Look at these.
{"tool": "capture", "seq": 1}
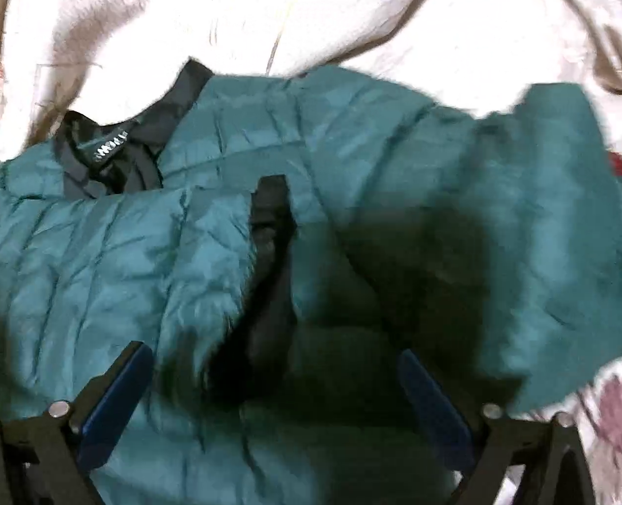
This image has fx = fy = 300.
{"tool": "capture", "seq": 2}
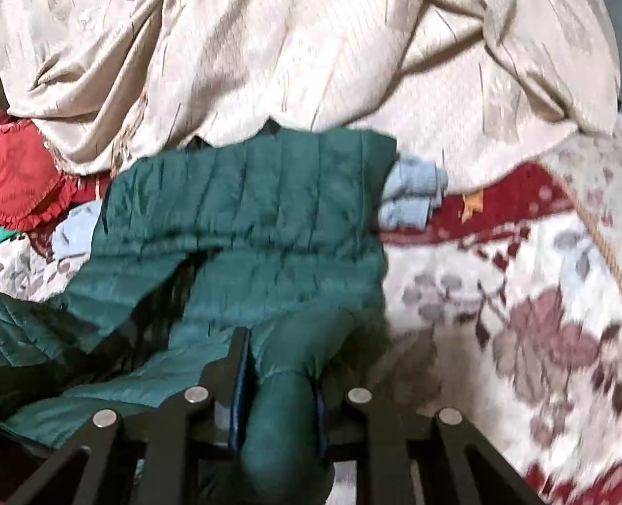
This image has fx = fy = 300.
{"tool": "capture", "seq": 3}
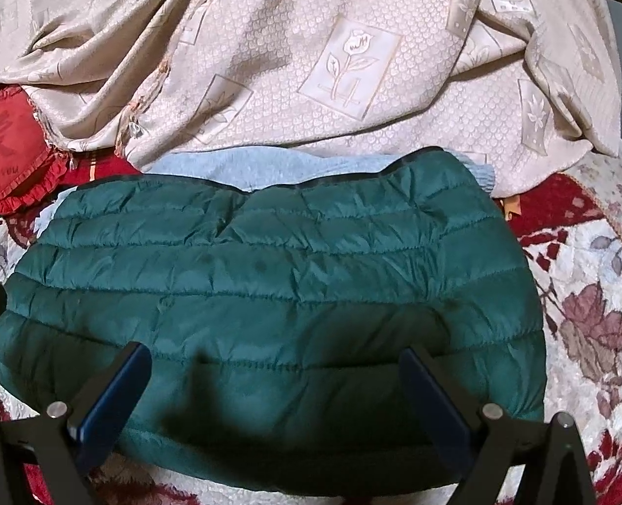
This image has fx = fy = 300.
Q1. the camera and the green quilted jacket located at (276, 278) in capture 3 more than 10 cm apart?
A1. Yes

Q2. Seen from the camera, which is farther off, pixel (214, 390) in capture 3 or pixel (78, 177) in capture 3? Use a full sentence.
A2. Of pixel (214, 390) in capture 3 and pixel (78, 177) in capture 3, the camera is farther from pixel (78, 177) in capture 3.

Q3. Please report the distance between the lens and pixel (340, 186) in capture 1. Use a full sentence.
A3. The distance between the lens and pixel (340, 186) in capture 1 is 15.5 cm.

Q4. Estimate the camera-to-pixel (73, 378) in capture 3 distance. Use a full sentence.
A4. The camera is separated from pixel (73, 378) in capture 3 by 12.5 cm.

